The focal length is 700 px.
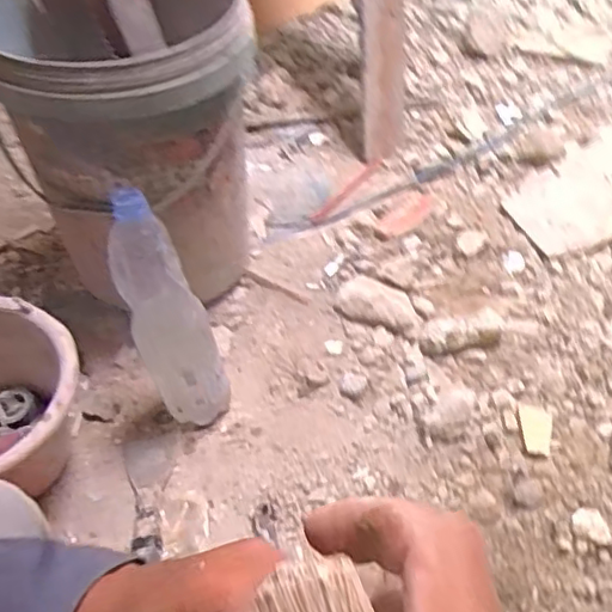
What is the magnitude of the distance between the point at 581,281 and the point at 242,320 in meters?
0.508

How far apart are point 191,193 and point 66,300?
1.152 feet

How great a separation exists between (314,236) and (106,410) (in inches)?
16.95

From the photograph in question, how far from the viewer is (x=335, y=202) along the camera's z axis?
118.7cm

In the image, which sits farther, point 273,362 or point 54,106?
point 273,362

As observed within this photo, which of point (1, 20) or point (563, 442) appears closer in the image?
point (563, 442)

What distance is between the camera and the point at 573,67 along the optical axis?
142.0 cm

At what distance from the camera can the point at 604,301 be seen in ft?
3.255

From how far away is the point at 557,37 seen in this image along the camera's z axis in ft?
4.862

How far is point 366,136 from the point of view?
127.2cm

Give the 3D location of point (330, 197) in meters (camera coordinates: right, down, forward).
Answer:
(0.043, -0.179, 1.196)

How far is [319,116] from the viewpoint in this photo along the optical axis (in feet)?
4.444

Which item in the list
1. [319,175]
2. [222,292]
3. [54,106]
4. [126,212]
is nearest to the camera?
[126,212]

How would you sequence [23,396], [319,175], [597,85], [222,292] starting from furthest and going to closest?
[597,85], [319,175], [222,292], [23,396]

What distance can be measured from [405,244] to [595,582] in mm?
576

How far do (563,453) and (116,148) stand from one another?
2.085 ft

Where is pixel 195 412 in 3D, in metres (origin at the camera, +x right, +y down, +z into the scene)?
(-0.141, 0.139, 0.896)

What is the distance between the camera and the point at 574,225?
109.3 cm

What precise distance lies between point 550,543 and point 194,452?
0.443 m

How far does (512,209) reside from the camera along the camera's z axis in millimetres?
1135

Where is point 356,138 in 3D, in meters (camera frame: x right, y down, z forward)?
(0.095, -0.302, 1.303)

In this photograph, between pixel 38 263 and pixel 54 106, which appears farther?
pixel 38 263

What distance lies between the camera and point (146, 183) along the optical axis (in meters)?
0.869
